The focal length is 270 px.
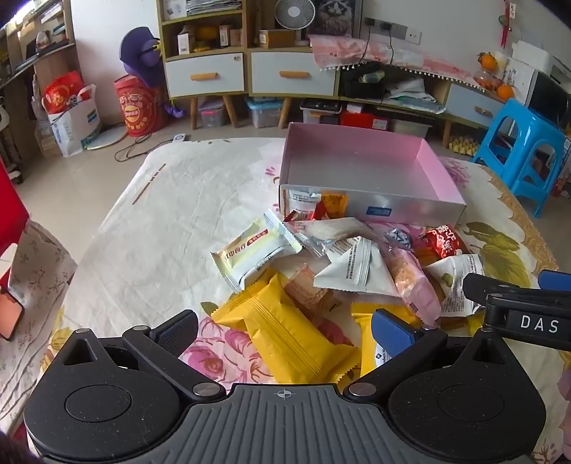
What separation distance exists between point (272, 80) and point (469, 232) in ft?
3.320

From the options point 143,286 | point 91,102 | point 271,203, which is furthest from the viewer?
point 91,102

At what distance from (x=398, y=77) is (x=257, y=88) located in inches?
25.81

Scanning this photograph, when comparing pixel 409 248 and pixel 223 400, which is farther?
pixel 409 248

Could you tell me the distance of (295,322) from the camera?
0.203 m

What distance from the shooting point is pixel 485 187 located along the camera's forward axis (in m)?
0.413

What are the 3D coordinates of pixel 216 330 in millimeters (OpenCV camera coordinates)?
(-66, 78, 238)

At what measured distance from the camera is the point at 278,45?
87.5 centimetres

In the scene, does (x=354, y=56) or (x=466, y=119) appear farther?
(x=466, y=119)

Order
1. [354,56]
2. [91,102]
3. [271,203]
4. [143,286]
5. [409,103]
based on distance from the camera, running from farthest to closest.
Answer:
[91,102] > [409,103] > [354,56] > [271,203] > [143,286]

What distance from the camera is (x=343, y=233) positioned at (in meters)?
0.261

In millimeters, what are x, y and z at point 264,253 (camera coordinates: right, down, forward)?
(-22, 7, 272)

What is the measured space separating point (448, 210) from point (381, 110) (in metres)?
0.991

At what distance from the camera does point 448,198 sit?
338mm

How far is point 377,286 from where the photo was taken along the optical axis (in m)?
0.224

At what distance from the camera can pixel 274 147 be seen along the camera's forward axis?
1.501 feet

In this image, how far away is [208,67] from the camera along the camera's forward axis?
92.4 centimetres

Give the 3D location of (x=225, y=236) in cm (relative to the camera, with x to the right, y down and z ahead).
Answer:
(-7.3, -1.3, 31.7)

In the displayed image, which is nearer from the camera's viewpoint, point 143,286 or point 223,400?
point 223,400

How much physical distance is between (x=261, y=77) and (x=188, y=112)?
17.47 inches

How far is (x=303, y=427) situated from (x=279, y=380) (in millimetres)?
153

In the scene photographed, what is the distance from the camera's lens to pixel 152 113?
114.7 centimetres

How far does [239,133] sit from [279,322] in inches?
45.43
